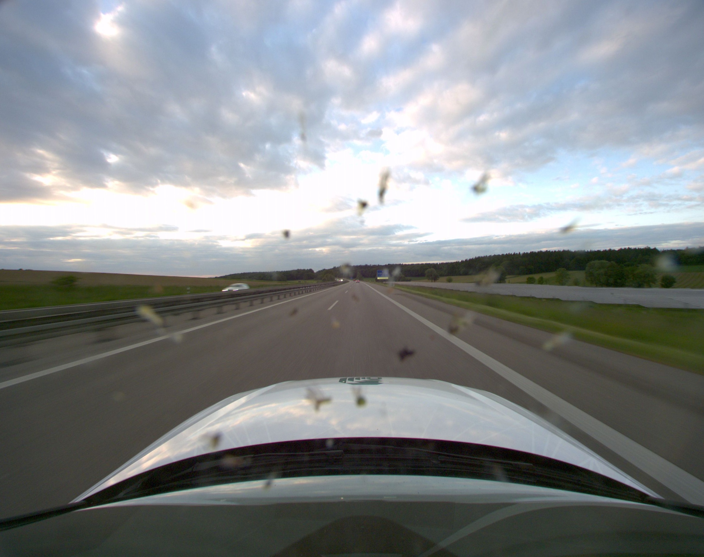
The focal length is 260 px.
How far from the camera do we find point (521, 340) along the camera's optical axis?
6.25 metres

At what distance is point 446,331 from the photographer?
24.6 ft

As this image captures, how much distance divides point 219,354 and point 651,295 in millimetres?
75148

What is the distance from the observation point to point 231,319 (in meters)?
10.5

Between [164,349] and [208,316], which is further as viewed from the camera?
[208,316]

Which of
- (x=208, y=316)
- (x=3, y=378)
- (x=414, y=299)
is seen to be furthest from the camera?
(x=414, y=299)

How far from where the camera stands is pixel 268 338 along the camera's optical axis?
700 centimetres

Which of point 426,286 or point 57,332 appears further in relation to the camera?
point 426,286

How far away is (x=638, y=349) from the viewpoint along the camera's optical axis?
511cm

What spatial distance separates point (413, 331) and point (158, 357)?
611 cm

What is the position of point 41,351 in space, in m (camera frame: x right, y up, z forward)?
(-7.50, -1.75, 6.26)

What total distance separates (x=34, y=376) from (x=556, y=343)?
9.98 meters

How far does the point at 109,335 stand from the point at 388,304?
12.2 meters

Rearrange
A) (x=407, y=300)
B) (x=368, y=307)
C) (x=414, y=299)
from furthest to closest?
1. (x=414, y=299)
2. (x=407, y=300)
3. (x=368, y=307)

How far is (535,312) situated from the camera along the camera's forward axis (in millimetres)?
11240

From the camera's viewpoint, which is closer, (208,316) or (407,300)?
(208,316)

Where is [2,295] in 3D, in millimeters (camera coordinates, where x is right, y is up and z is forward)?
(-29496, -1514, 21937)

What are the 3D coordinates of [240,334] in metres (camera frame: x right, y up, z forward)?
(-3.34, -1.63, 7.54)

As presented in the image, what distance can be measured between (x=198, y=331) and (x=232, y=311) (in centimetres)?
603

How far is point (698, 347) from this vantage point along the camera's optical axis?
5.73 meters

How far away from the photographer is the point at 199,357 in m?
5.30

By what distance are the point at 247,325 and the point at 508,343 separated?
26.1 feet

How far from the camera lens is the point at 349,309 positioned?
13.5 m
